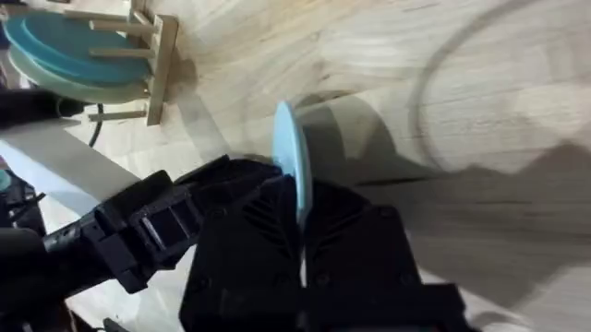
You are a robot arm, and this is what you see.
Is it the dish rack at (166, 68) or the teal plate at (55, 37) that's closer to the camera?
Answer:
Between the dish rack at (166, 68) and the teal plate at (55, 37), the one that comes first in depth is the teal plate.
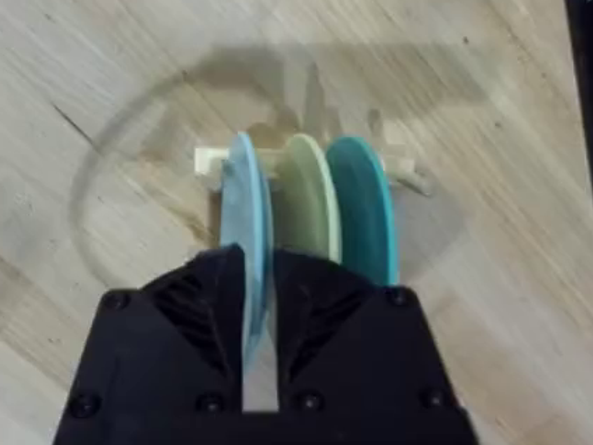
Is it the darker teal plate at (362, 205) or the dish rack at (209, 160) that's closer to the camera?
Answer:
Between the darker teal plate at (362, 205) and the dish rack at (209, 160), the one that comes first in depth is the darker teal plate.
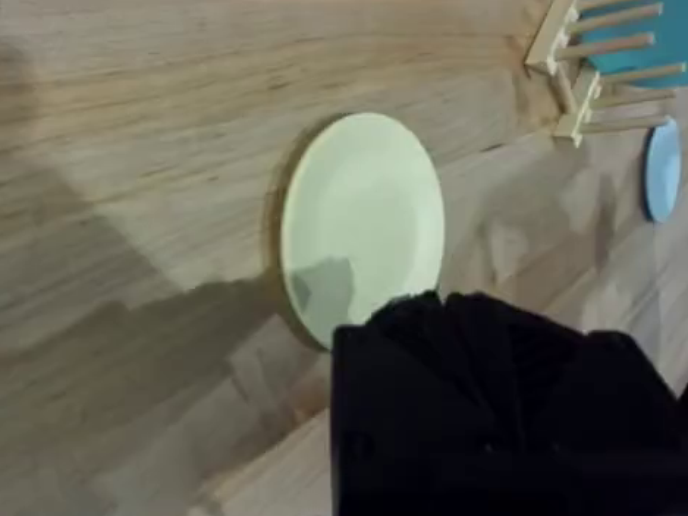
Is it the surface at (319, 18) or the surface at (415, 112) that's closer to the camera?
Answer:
Between the surface at (319, 18) and the surface at (415, 112), the one that comes first in depth is the surface at (319, 18).
